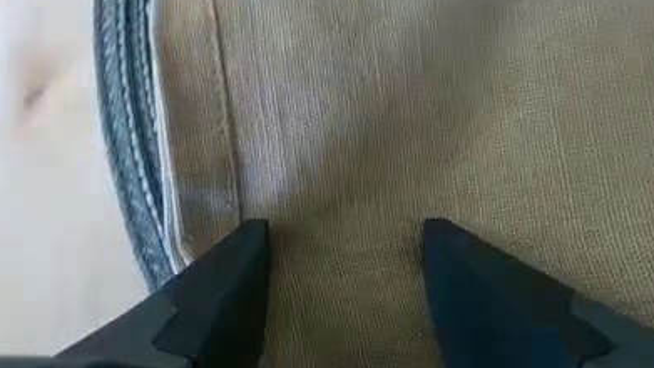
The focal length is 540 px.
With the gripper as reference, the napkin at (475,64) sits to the right.
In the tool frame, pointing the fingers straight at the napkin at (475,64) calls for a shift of 2.7 cm to the right and 3.4 cm up.
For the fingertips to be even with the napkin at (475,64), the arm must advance 1.5 cm.
